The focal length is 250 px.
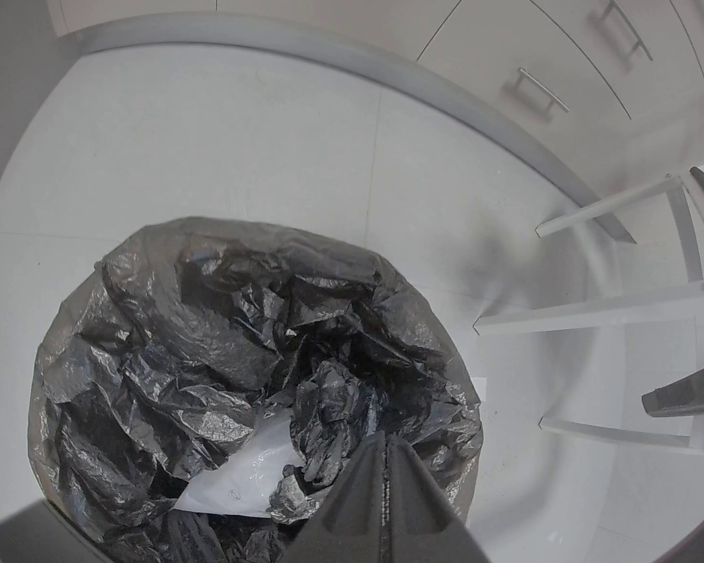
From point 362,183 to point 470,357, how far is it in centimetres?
36.5

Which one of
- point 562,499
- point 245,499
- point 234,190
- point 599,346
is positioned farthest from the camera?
point 599,346

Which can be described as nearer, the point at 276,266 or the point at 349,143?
the point at 276,266

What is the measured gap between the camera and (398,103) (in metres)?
0.493

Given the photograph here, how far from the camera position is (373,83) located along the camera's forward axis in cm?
48.5

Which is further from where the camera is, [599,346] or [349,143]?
[599,346]

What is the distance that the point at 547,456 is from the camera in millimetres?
433

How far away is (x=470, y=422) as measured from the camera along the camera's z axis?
104 mm

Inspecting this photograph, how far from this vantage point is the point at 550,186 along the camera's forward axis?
2.123 feet

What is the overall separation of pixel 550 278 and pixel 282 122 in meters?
0.716

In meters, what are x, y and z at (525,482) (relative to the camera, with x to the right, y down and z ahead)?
(0.411, 0.482, 0.398)

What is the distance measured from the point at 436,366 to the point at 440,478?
6.2cm

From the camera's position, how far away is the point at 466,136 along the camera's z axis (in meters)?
0.544

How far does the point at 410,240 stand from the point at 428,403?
1.136 feet

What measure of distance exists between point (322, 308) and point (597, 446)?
1136 mm

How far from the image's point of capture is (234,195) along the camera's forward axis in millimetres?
348

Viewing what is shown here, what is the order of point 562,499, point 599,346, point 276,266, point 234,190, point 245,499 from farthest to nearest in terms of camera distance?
point 599,346 → point 562,499 → point 234,190 → point 245,499 → point 276,266

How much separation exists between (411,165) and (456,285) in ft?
0.810

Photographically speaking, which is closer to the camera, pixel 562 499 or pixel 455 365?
pixel 455 365

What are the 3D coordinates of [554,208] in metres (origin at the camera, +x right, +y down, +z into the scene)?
(0.622, -0.249, 0.627)

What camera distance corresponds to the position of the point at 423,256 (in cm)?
42.5

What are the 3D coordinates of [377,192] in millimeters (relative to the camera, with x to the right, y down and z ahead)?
(41, -153, 422)

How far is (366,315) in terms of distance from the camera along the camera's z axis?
106 millimetres
